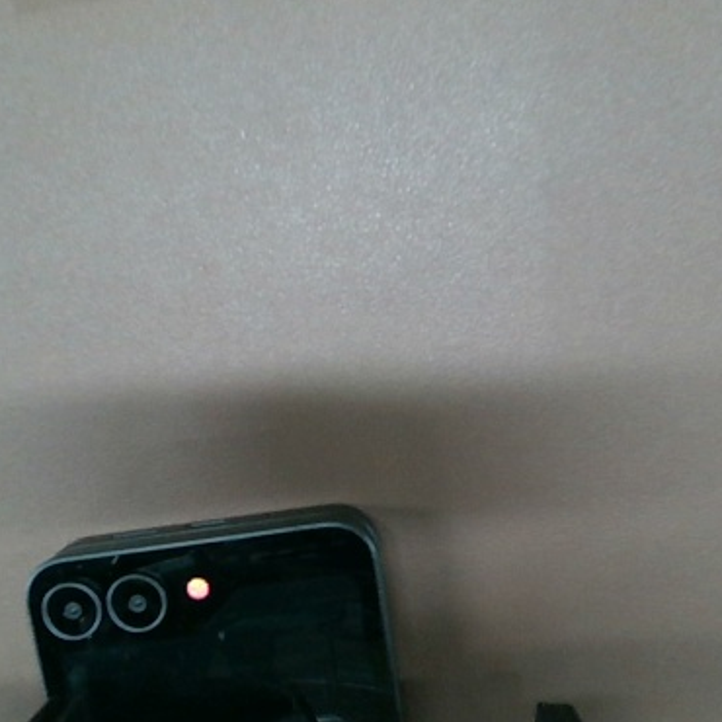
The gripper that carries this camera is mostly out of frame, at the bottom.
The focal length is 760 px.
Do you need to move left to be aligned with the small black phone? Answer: Yep.
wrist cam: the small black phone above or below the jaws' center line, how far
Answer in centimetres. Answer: Up: 2.4 cm.
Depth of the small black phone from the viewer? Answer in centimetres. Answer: 14.3 cm.
